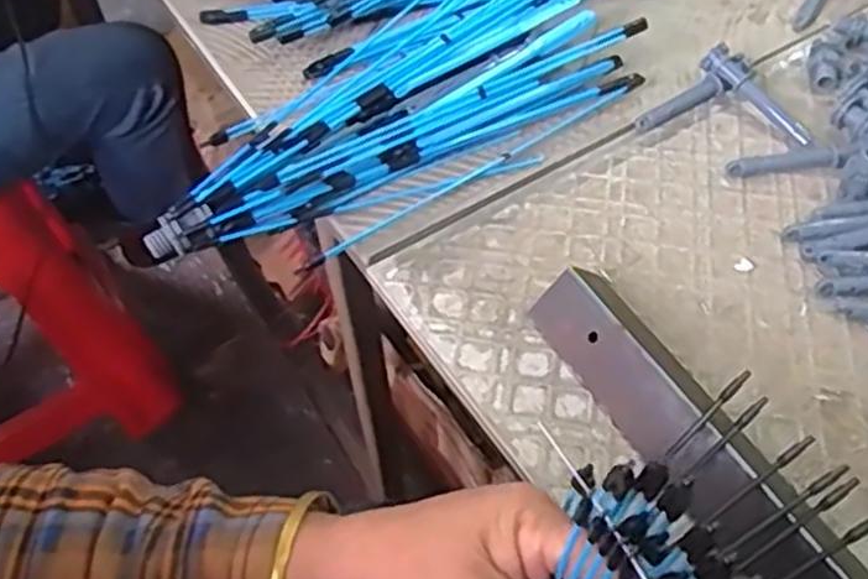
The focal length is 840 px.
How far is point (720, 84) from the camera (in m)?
0.542
